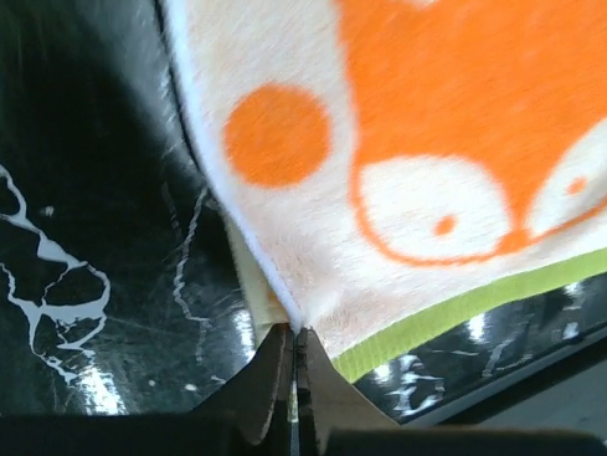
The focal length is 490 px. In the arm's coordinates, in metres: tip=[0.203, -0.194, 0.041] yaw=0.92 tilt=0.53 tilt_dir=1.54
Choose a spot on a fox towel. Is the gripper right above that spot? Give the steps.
Fox towel: at (431, 149)
Spot straight below the gripper: (265, 295)
Offset right in the picture ≈ 0.058 m
Offset up in the picture ≈ 0.046 m
Picture right, in the arm's axes = (cos(yaw), sin(yaw)) = (cos(0.92), sin(0.92)) = (0.606, 0.796)
Picture up, in the arm's axes = (-sin(yaw), cos(yaw)) = (-0.796, 0.606)
Move = offset right × picture right + offset up × picture up = 0.058 × (0.606, 0.796) + 0.046 × (-0.796, 0.606) = (-0.001, 0.074) m
Goal = tip + move = (0.203, -0.194) + (-0.001, 0.074) = (0.202, -0.120) m
Distance to move = √((-0.001)² + 0.074²) = 0.074 m
Lined up (within 0.02 m)? 0.074 ≥ 0.02, so no
